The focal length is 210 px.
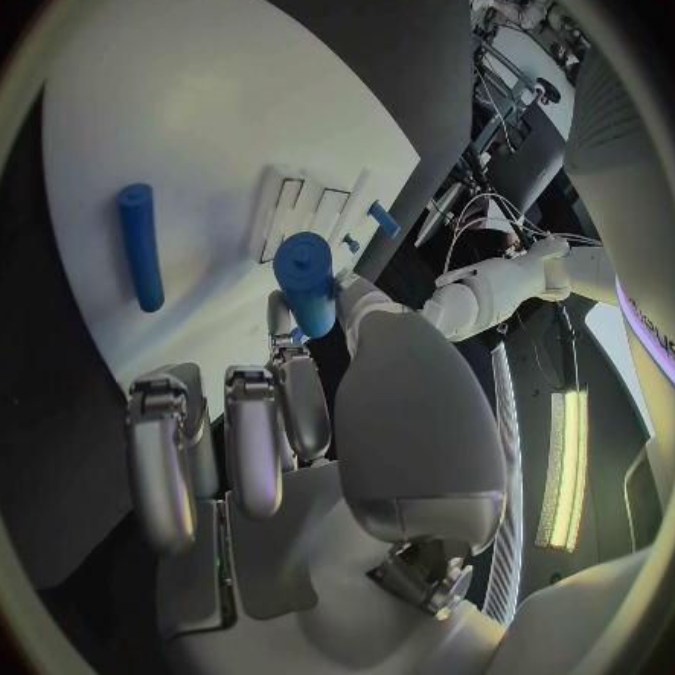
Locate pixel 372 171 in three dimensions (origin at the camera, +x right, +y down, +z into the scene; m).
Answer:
(0.038, -0.142, 0.192)

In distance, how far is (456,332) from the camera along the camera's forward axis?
333 millimetres

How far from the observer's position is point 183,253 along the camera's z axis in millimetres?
92

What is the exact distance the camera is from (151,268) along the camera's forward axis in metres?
0.065

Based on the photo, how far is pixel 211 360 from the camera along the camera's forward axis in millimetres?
188

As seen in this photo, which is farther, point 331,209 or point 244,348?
point 244,348

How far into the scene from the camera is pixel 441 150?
1.082 feet

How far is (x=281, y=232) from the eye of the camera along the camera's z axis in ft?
0.447

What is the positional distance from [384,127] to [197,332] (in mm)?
225

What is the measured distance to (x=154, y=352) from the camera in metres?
0.111

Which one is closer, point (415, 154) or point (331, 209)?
point (331, 209)

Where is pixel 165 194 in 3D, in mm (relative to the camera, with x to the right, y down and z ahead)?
(-76, -53, 64)

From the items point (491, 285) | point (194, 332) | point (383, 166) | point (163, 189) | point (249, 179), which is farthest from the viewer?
point (491, 285)

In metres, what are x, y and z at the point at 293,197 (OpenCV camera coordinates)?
(-0.028, -0.073, 0.120)

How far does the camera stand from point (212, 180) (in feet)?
0.263

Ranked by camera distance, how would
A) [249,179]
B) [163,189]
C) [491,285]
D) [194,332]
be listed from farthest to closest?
[491,285] → [194,332] → [249,179] → [163,189]

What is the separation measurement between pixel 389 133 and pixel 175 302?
0.737 ft

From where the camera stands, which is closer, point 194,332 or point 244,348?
point 194,332

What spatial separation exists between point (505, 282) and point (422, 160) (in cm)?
24.0

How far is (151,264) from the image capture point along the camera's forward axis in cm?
6.4

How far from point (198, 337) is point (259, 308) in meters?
0.073

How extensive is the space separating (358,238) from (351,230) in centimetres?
4.9

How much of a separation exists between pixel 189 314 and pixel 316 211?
112 millimetres
